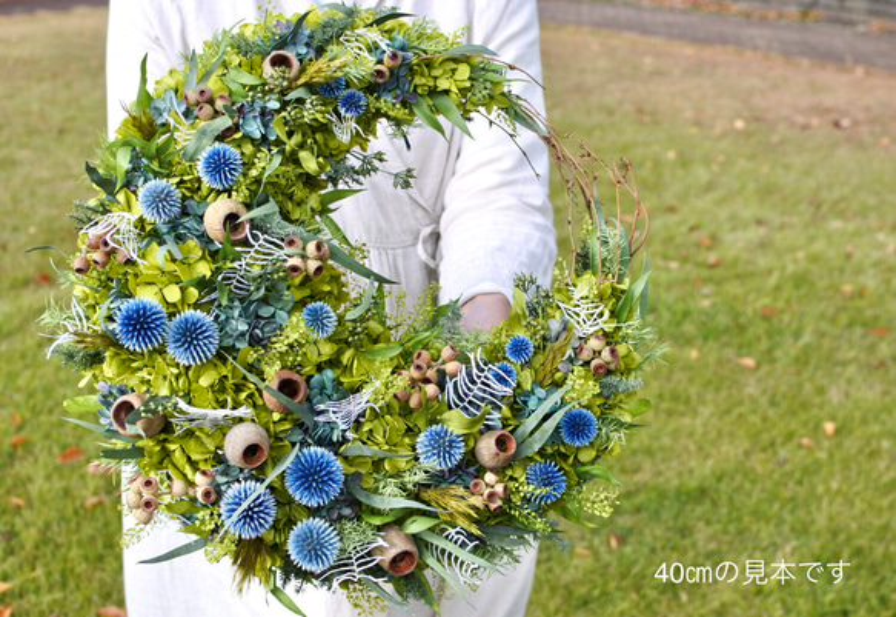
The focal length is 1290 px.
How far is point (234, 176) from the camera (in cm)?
86.5
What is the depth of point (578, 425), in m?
0.901
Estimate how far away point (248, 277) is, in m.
0.860
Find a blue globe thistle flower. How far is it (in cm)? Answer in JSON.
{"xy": [314, 477], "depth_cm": 84.1}
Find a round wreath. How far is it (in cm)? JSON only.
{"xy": [317, 354], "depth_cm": 87.3}
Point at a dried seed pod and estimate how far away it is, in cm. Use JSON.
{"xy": [397, 551], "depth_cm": 85.8}
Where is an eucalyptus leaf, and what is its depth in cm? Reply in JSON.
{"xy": [381, 499], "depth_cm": 85.9}
